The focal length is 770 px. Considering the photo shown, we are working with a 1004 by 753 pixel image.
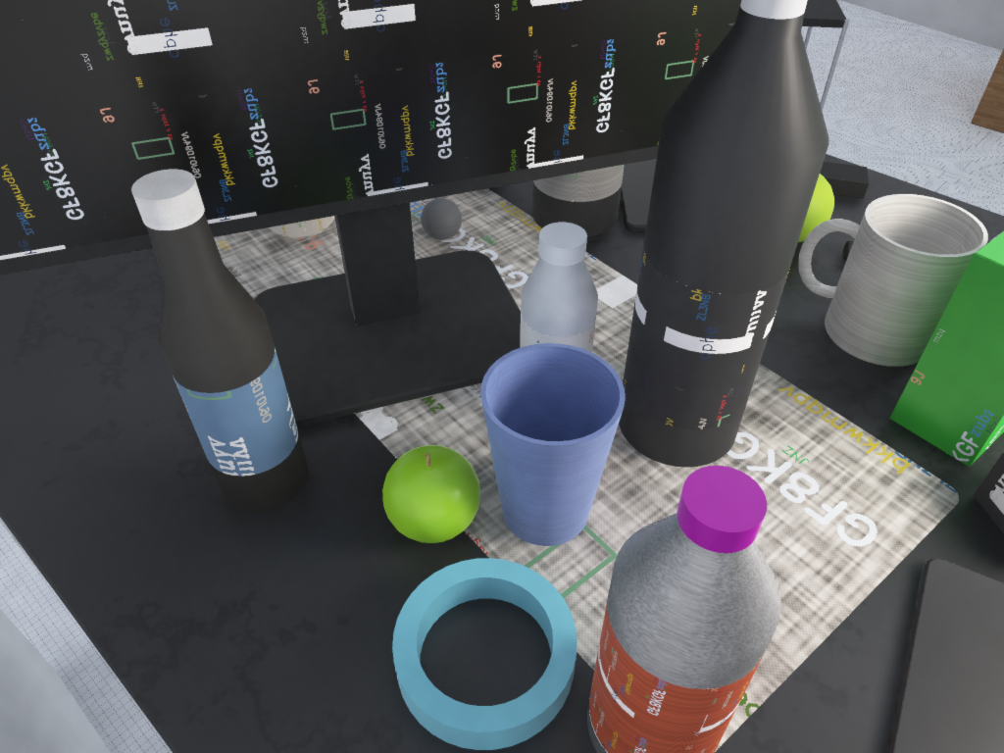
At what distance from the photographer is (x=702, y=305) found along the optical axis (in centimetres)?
44.5

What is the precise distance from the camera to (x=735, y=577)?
0.285 metres

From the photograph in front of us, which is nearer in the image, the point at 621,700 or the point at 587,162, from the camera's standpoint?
the point at 621,700

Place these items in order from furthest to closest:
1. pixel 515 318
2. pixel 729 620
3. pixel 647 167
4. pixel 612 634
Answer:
1. pixel 647 167
2. pixel 515 318
3. pixel 612 634
4. pixel 729 620

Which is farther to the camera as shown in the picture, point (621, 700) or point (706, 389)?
point (706, 389)

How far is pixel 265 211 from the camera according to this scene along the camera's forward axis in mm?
534

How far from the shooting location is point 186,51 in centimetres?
45.1

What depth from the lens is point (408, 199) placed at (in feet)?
1.855

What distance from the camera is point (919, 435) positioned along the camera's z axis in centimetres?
56.3

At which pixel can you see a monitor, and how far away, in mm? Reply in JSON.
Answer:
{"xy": [332, 147], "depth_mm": 519}

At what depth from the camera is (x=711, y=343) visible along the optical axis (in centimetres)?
46.3

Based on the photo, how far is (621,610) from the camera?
1.019ft

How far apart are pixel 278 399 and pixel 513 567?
17.6cm

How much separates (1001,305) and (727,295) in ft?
0.605

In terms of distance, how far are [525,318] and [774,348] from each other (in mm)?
243

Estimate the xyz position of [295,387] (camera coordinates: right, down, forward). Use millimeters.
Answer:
(-159, 9, 588)

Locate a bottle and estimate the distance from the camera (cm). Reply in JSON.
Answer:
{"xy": [722, 235], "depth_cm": 41.1}

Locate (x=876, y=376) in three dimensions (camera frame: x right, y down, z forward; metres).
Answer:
(0.298, 0.000, 0.610)

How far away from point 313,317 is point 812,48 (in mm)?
3097
